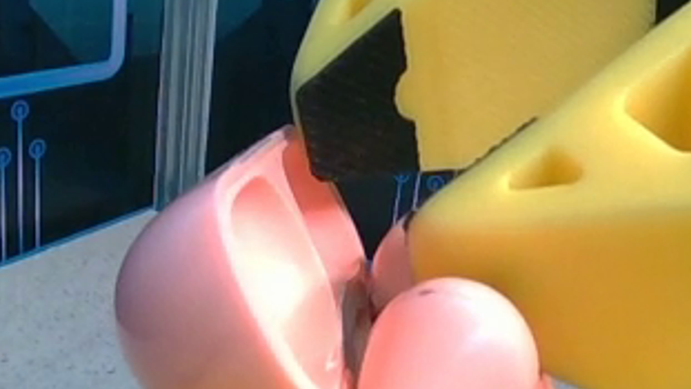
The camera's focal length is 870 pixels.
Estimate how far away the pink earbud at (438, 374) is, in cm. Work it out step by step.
Actual size ≈ 1.4 cm
Endpoints: (361, 374), (538, 374)
Apparent size = 538 - 361 = 177 px
Distance = focal length · actual size / apparent size = 870 · 1.4 / 177 = 6.9 cm
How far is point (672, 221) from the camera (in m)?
0.067
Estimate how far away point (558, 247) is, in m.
0.072
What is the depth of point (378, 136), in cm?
10.6
